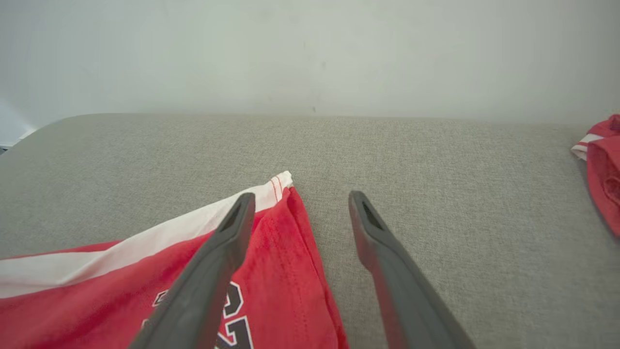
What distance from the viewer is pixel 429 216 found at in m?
0.160

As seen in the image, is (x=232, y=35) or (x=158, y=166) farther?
(x=232, y=35)

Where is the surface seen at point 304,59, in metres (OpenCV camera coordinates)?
(-0.011, -0.228, 0.403)

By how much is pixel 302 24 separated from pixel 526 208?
379mm

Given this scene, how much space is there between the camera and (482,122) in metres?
0.218

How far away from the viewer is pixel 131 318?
0.451 feet

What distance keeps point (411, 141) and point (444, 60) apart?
0.772 ft

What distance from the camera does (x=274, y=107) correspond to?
487 mm

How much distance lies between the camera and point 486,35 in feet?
1.036

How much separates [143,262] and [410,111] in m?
0.446

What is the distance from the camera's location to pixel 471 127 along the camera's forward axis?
215 mm

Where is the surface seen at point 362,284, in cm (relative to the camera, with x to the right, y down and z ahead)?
(3.1, 5.5, 14.0)

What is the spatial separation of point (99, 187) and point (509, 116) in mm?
602

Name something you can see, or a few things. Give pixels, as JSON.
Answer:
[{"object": "hem", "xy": [290, 213]}]

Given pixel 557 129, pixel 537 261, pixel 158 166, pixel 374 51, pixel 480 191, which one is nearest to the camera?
pixel 537 261

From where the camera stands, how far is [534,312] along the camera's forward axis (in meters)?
0.115

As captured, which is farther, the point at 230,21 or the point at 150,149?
the point at 230,21

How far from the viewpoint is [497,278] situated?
129 mm
